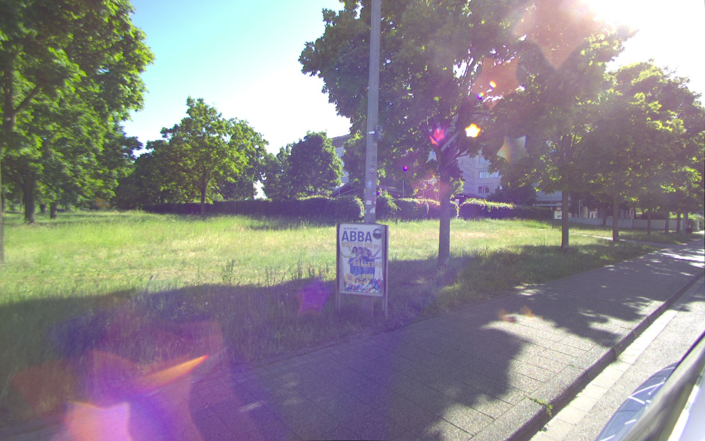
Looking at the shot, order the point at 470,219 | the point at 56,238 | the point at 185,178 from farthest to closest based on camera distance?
the point at 470,219 > the point at 185,178 > the point at 56,238

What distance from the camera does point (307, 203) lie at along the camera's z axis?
31.1 meters

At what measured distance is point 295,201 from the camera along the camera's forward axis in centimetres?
3264

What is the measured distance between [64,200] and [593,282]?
80.9 feet

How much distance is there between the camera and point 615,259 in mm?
12217

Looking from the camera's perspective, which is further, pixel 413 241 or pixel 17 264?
pixel 413 241

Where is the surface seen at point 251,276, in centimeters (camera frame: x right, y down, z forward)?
(-202, 122, 763)

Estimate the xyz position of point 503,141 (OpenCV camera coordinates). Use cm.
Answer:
(320, -148, 747)

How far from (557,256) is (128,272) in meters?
12.2

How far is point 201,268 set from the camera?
872cm

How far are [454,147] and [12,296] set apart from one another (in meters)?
8.25

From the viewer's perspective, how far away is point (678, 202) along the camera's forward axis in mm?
22910

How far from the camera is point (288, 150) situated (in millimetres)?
42871

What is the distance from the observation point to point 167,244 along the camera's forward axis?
1291cm

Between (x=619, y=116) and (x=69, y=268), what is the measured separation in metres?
19.3

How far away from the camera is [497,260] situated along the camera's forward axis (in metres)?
9.92

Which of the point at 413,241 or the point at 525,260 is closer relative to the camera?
the point at 525,260

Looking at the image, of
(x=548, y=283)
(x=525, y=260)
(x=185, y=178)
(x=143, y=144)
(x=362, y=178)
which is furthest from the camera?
(x=362, y=178)

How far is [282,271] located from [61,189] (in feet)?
62.6

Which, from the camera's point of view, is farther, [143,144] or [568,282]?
[143,144]

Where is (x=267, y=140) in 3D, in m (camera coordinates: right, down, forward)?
(-10.50, -9.48, 47.68)

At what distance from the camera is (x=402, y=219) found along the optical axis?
30.2 m

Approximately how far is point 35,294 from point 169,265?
12.7ft
